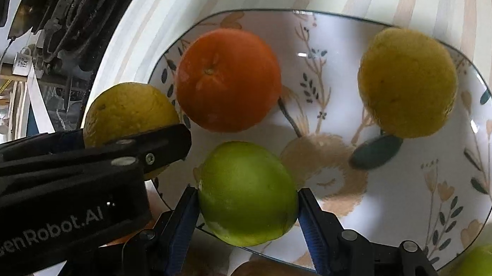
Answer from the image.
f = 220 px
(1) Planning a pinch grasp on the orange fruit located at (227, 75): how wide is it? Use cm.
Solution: Approximately 5.9 centimetres.
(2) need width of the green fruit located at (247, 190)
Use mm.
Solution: The green fruit located at (247, 190): about 48 millimetres.
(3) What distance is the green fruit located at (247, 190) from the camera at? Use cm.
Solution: It's roughly 9.5 centimetres from the lens.
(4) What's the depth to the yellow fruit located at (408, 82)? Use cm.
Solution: The depth is 7.4 centimetres.
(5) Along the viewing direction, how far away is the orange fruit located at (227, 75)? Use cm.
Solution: 10.7 centimetres from the camera.
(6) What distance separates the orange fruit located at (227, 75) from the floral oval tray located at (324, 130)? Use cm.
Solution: That's roughly 7.2 centimetres.
